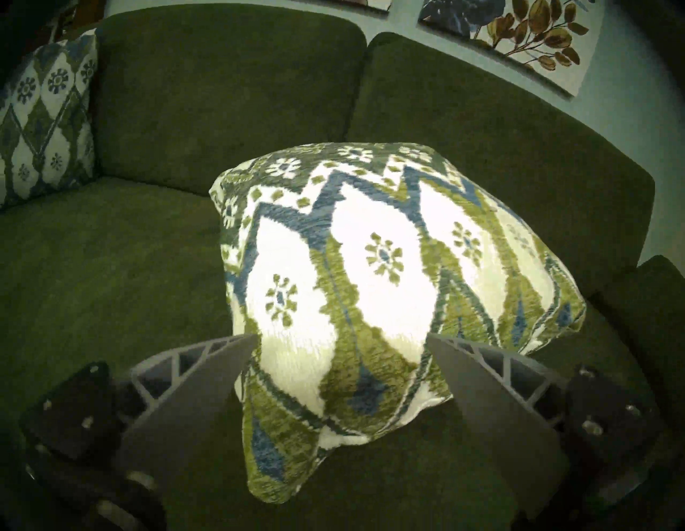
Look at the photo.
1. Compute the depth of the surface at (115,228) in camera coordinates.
40.9 cm from the camera.
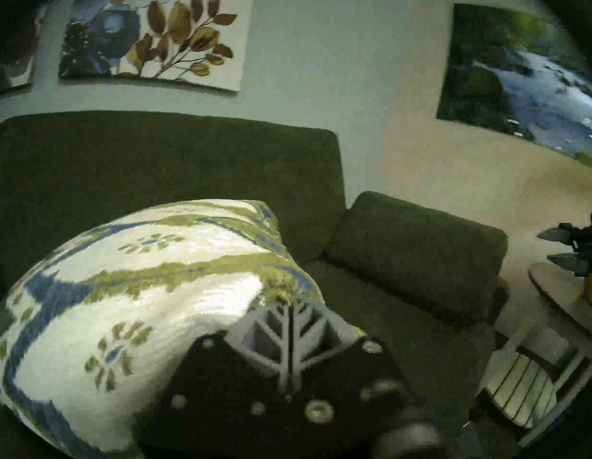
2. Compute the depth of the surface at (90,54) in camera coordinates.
48.6 cm from the camera.
